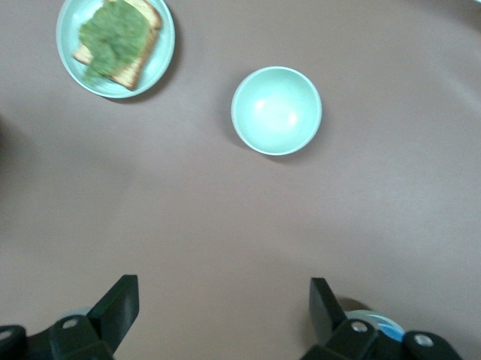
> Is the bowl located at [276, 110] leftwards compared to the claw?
no
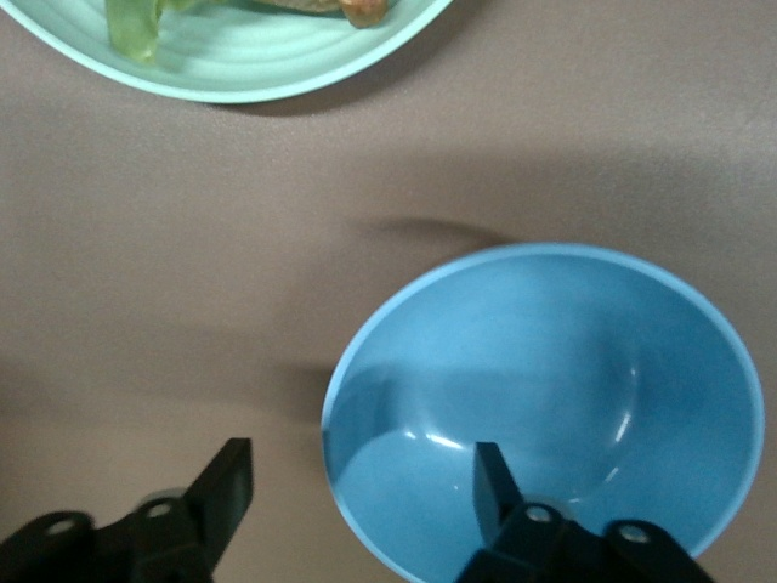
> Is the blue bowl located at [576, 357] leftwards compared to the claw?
no
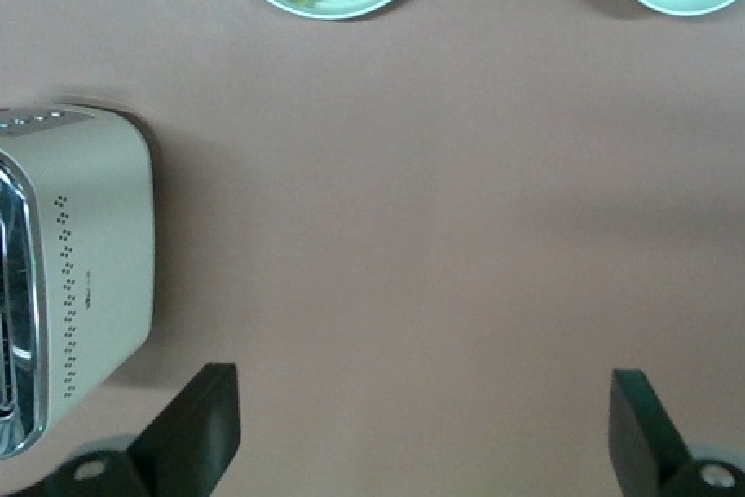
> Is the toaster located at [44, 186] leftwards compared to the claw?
yes
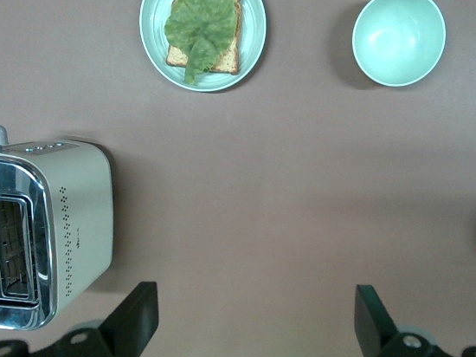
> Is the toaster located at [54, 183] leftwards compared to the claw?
yes
